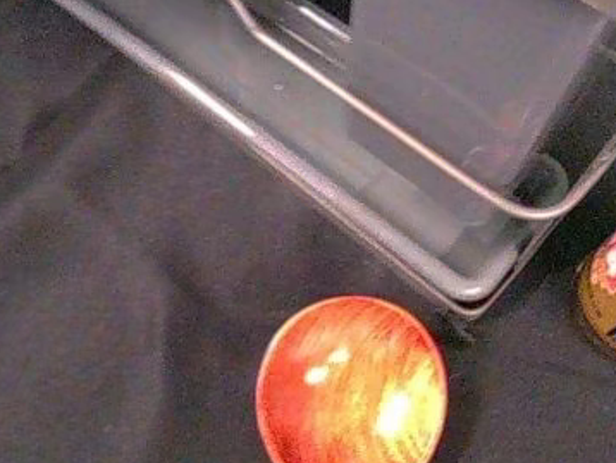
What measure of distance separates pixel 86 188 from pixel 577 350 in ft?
0.646

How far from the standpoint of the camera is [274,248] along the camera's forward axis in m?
0.262

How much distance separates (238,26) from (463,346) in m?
0.164

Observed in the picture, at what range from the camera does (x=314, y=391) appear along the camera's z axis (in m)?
0.218

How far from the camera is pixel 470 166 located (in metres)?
0.196

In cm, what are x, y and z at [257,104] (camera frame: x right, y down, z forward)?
(-2.1, -5.1, 27.8)

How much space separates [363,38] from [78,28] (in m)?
0.174

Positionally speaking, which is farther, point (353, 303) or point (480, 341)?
point (480, 341)

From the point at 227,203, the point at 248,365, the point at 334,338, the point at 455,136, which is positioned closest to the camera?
the point at 455,136

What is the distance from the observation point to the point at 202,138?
28.2 centimetres

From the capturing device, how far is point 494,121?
0.571 feet

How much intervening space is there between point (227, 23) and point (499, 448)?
8.00 inches

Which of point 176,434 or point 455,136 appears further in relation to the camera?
point 176,434

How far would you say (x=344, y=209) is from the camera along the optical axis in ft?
0.820

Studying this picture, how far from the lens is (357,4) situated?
0.180 meters

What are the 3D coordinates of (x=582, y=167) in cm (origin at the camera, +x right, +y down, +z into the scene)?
(11.0, -2.5, 28.4)

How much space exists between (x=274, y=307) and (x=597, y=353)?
0.117 meters

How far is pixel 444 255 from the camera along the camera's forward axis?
24.6cm

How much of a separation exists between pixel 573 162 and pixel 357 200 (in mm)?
97

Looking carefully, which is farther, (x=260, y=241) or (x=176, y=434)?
(x=260, y=241)

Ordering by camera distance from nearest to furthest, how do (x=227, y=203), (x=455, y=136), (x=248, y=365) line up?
(x=455, y=136) < (x=248, y=365) < (x=227, y=203)

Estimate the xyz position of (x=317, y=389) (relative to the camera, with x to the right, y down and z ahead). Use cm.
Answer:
(0.3, 5.1, 21.8)

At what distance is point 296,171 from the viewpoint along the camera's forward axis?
0.839 ft
